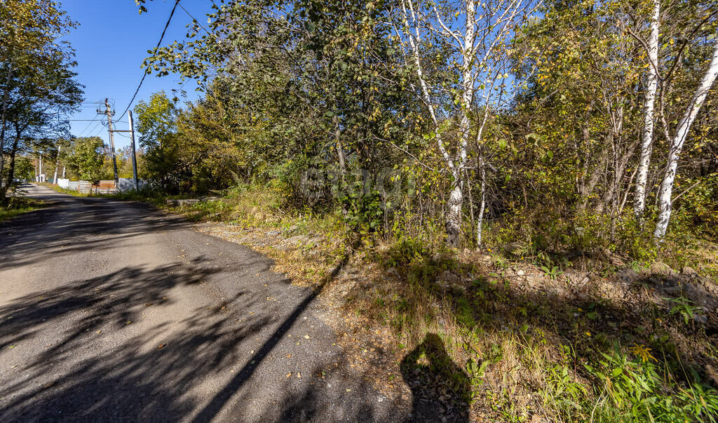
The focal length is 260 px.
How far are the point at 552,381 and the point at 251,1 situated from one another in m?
8.14

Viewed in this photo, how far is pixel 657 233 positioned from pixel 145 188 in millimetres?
28268

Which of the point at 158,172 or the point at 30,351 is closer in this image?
the point at 30,351

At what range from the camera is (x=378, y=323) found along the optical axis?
3789 mm

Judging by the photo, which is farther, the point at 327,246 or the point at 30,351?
the point at 327,246

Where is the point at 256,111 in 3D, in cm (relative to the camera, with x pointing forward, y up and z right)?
(705, 272, -277)

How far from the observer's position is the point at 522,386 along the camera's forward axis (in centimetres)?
261

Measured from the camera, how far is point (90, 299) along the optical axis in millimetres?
4184

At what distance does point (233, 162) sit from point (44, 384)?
12.9m

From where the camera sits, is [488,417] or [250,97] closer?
[488,417]

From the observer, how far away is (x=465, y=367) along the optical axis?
2906 millimetres

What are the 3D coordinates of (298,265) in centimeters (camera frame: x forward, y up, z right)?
(575, -120, -134)

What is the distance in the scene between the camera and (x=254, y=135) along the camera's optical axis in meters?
7.96

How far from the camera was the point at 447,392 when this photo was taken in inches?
106

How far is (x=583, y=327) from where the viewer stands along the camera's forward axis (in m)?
3.26

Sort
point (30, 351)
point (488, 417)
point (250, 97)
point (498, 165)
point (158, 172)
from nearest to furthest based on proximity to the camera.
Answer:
point (488, 417)
point (30, 351)
point (498, 165)
point (250, 97)
point (158, 172)

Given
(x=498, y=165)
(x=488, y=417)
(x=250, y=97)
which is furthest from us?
(x=250, y=97)

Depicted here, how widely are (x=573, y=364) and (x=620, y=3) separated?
571 cm

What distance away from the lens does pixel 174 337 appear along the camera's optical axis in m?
3.33

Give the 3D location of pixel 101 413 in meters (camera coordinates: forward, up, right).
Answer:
(2.25, -1.75, -2.24)

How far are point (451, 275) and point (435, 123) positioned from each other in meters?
2.88

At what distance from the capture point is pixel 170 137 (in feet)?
59.4

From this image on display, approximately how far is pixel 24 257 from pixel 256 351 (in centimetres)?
690
